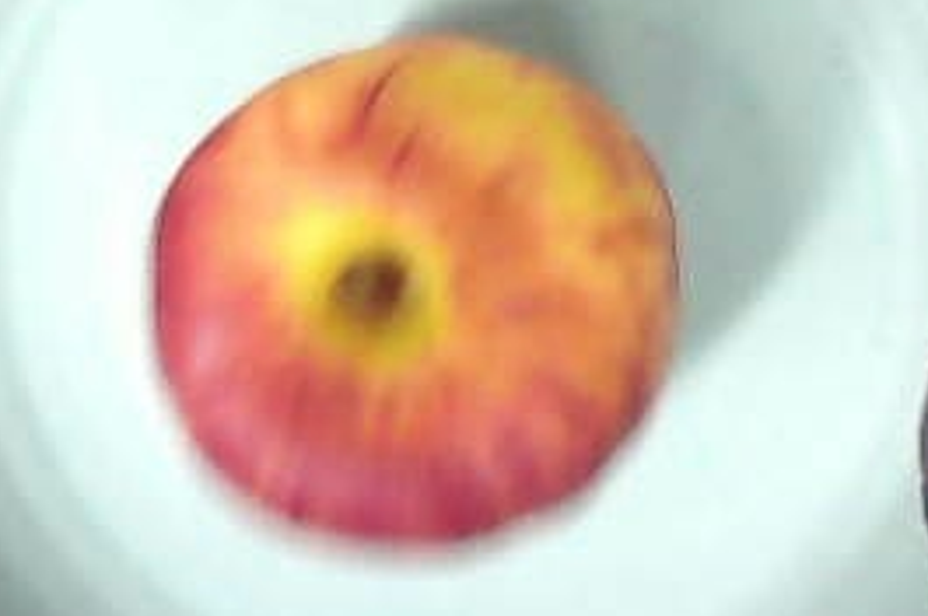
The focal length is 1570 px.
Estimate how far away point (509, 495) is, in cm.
18.6
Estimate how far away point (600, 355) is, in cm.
18.5
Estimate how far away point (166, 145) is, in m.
0.261
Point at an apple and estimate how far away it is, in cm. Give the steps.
Position in the image: (414, 253)
Edges: (155, 288), (674, 288)
Span in the image = 674 - 155 = 519 px
Actual span ≈ 6.4 cm
Depth = focal length * actual span / span in the image = 1570 * 6.4 / 519 = 19.4 cm
